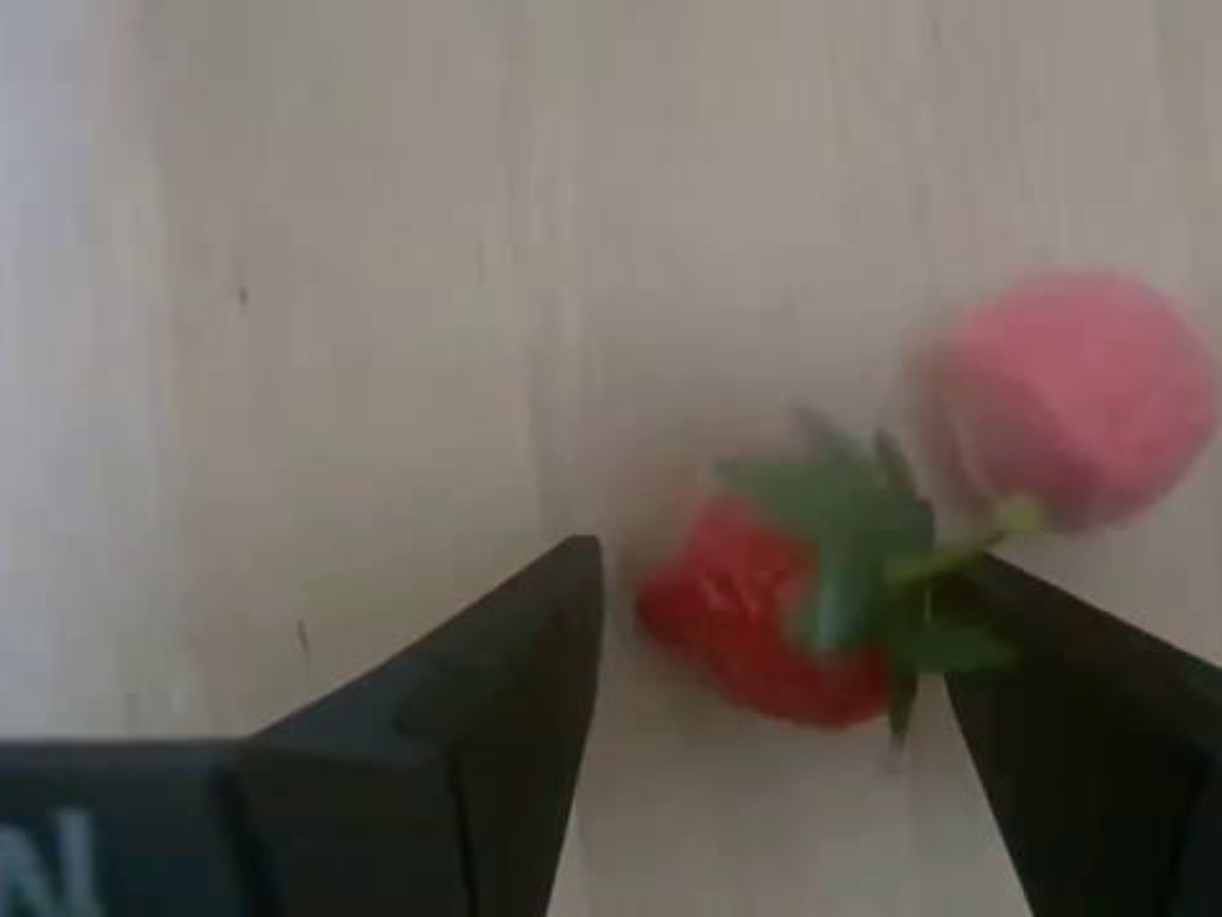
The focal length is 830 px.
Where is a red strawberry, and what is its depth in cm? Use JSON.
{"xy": [716, 599], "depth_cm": 9.7}
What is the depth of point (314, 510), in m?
0.112
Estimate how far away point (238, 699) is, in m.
0.111
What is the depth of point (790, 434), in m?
0.114
